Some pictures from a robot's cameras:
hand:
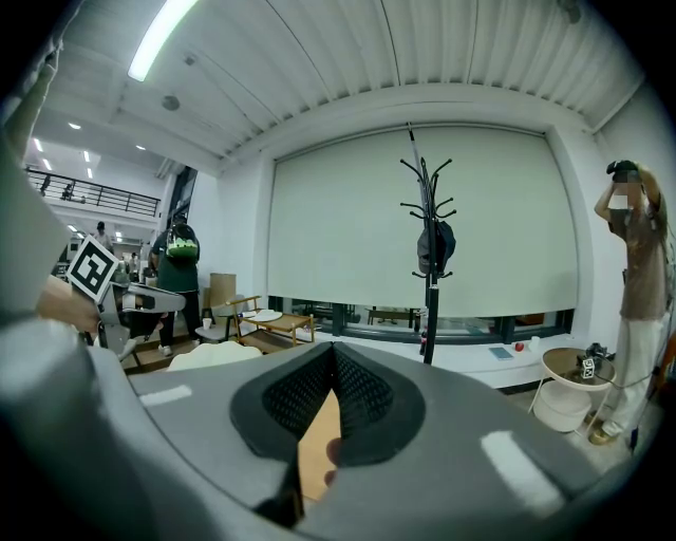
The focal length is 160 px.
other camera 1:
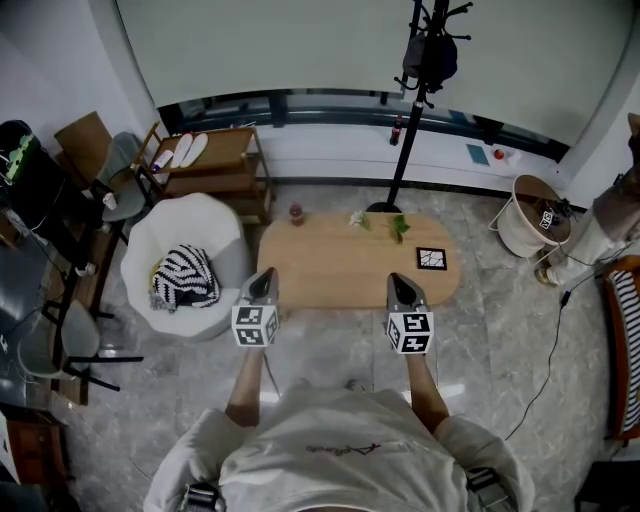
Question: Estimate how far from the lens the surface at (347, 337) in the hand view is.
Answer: About 1.55 m

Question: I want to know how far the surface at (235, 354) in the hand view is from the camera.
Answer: About 1.01 m

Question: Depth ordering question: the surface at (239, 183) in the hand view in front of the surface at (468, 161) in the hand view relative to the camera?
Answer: No

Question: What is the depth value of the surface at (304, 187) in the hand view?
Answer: About 1.77 m

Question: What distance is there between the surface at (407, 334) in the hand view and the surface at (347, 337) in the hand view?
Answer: About 0.61 m

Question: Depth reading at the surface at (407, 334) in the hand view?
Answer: About 1.41 m

